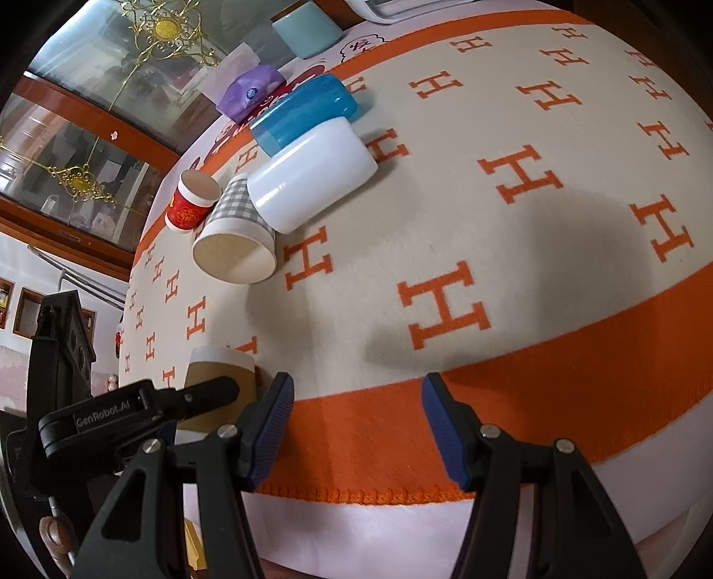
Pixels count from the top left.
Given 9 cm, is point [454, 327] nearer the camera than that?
no

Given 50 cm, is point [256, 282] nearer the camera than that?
yes

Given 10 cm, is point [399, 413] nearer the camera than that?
no

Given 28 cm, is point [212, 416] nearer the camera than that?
yes

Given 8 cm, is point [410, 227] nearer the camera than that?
no

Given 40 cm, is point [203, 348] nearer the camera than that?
yes

